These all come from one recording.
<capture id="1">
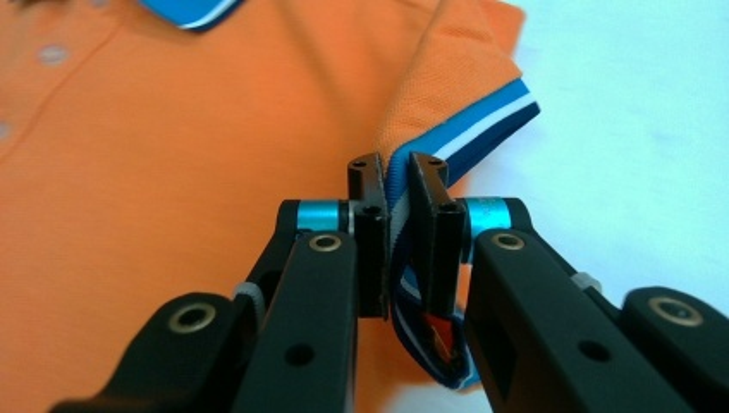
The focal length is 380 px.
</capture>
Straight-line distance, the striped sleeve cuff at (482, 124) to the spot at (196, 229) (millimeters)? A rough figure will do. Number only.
121
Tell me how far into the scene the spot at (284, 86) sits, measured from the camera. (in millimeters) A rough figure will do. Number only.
182
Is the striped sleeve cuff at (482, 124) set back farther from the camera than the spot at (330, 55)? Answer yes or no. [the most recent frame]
No
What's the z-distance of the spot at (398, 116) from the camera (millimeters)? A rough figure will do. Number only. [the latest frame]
140
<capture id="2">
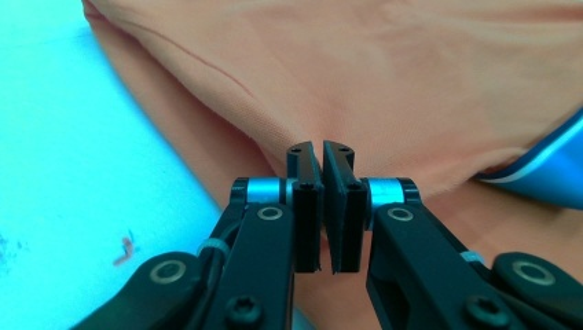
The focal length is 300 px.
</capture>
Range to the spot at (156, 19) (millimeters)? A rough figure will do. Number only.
168
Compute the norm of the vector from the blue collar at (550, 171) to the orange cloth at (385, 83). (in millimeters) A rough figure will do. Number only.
96
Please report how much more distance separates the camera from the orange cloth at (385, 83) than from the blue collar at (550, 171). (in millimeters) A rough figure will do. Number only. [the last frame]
46
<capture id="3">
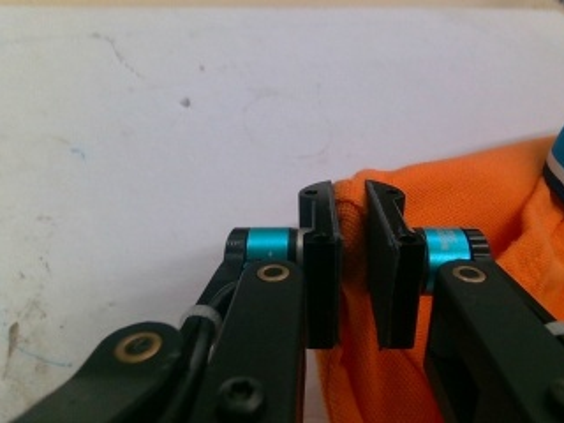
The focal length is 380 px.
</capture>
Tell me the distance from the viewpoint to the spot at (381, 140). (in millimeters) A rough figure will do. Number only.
222
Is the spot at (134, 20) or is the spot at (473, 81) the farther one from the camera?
spot at (473, 81)
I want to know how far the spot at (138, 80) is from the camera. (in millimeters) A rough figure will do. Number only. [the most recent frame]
206
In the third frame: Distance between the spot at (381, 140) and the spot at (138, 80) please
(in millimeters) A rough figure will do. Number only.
137
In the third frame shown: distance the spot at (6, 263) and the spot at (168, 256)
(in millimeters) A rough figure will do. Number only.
52
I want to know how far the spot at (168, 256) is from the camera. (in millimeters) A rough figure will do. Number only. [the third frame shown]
151
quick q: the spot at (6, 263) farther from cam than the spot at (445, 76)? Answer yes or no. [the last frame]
No
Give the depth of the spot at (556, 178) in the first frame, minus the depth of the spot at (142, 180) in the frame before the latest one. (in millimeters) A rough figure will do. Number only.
24
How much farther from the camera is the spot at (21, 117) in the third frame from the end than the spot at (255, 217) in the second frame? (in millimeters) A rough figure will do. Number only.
109
